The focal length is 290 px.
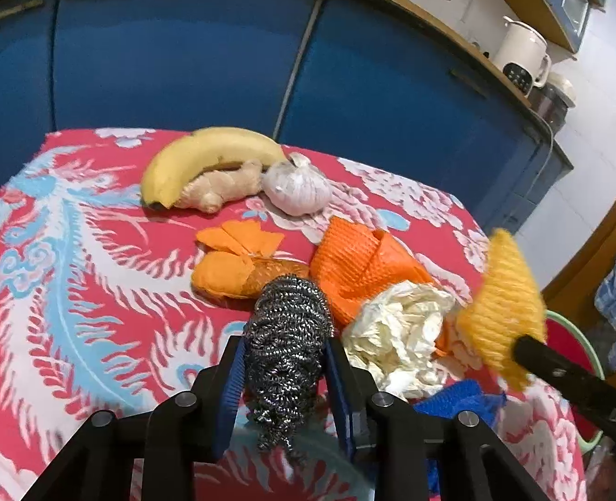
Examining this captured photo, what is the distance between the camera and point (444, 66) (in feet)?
1.42

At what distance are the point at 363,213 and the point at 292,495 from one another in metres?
0.23

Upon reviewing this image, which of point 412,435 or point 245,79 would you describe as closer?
point 412,435

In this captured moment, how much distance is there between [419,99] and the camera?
483 millimetres

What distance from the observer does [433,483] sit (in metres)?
0.09

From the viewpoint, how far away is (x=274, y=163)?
0.832 ft

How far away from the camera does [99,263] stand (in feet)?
0.46

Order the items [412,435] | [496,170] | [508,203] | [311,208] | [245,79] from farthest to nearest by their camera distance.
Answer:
[508,203] > [496,170] > [245,79] > [311,208] > [412,435]

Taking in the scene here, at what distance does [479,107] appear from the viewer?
531mm

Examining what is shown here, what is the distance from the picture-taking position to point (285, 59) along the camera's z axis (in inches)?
14.51

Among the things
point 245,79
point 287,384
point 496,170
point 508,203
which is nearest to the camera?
point 287,384

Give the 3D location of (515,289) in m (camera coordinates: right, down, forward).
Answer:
(0.124, 0.020, 0.138)

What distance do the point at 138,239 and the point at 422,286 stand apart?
16.8 centimetres

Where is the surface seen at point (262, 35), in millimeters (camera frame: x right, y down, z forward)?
(-59, -314, 328)

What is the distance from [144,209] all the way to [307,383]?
164mm

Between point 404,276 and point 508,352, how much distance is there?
0.08 metres

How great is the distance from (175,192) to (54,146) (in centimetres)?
20.1

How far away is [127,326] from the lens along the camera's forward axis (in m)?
0.12

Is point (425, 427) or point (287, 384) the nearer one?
point (425, 427)

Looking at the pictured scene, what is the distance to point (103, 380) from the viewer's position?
3.83 inches

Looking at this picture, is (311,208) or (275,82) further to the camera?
(275,82)

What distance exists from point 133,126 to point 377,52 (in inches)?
16.22

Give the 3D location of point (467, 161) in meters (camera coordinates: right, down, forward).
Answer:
(0.426, -0.242, 0.656)
